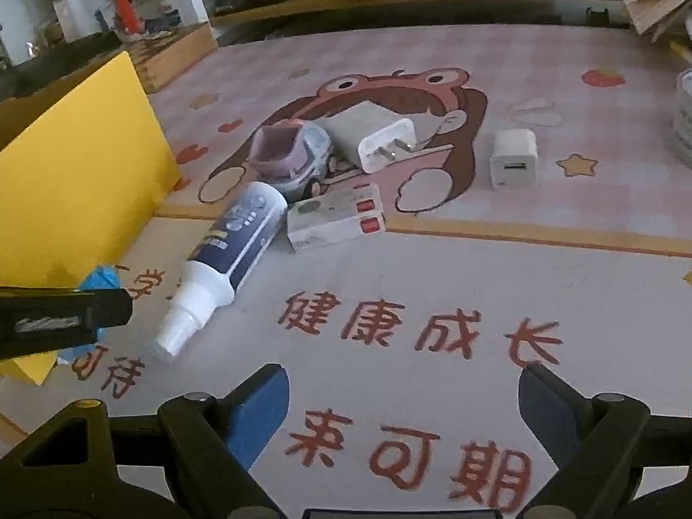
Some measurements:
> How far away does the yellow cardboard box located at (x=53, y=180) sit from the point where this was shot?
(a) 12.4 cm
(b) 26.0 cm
b
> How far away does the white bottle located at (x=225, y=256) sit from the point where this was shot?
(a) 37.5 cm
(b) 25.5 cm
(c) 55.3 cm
b
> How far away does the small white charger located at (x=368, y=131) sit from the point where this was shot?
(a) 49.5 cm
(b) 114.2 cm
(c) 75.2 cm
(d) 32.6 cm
d
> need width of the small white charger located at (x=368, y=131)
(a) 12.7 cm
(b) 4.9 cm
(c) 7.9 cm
b
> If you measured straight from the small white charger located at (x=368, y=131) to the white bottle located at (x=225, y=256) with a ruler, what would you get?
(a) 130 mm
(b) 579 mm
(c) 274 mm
a
